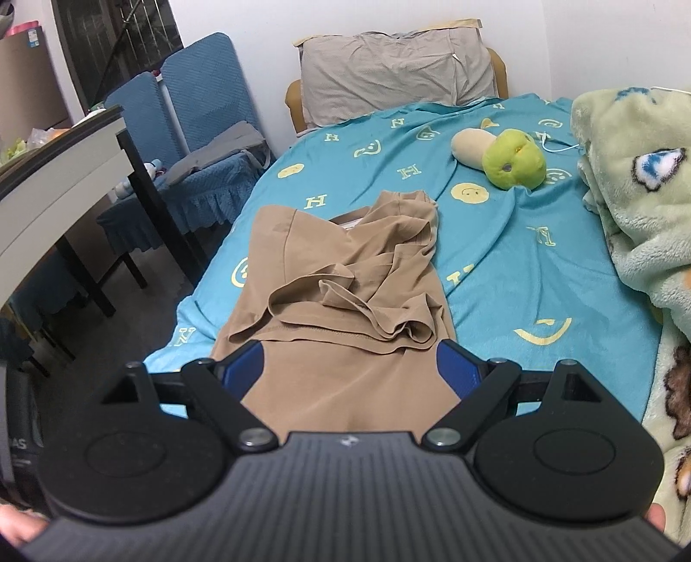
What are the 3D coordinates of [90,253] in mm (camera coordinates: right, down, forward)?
(-1372, -75, 1271)

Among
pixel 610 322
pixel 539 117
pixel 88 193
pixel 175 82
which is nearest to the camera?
pixel 610 322

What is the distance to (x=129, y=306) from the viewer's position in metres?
1.26

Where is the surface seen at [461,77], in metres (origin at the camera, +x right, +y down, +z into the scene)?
(0.365, -0.630, 0.886)

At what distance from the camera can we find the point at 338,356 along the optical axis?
0.29 metres

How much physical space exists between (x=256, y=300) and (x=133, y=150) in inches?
26.70

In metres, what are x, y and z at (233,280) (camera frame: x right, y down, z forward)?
(-0.182, 0.020, 0.472)

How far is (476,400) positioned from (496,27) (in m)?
1.39

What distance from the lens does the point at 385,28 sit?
0.97 metres

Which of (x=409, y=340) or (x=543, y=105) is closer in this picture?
(x=409, y=340)

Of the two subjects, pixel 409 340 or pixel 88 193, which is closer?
pixel 409 340

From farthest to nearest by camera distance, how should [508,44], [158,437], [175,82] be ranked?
[175,82], [508,44], [158,437]

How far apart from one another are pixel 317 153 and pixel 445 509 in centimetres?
84.4

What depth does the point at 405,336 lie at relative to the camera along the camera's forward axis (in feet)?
0.95

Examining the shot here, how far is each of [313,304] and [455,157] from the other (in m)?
0.44

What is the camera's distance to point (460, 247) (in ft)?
1.31

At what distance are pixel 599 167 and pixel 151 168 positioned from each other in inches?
60.50

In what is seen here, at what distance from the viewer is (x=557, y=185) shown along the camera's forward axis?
444 millimetres

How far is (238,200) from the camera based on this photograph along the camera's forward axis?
1.08 meters

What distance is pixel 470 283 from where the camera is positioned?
0.35m

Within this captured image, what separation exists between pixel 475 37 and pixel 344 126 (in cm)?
60.0

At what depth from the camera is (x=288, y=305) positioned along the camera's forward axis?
328mm

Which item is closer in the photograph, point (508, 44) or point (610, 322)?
point (610, 322)
